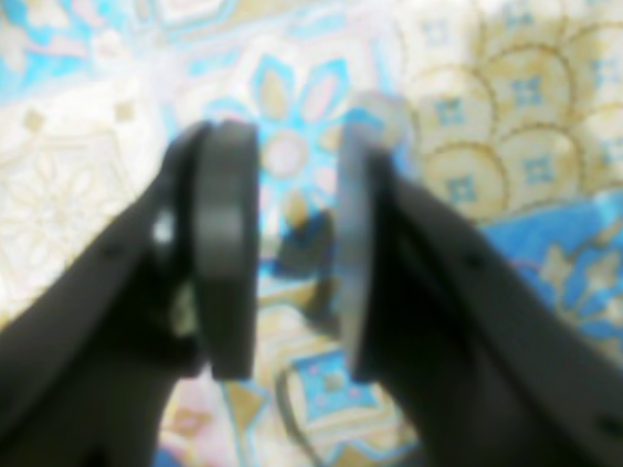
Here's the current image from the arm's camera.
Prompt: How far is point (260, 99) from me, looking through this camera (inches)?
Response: About 8.3 inches

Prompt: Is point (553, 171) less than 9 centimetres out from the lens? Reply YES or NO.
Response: NO

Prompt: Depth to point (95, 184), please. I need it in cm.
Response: About 21.6 centimetres

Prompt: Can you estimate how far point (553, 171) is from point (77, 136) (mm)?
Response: About 171 millimetres

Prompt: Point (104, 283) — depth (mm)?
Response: About 79 millimetres

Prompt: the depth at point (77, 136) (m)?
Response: About 0.213 metres

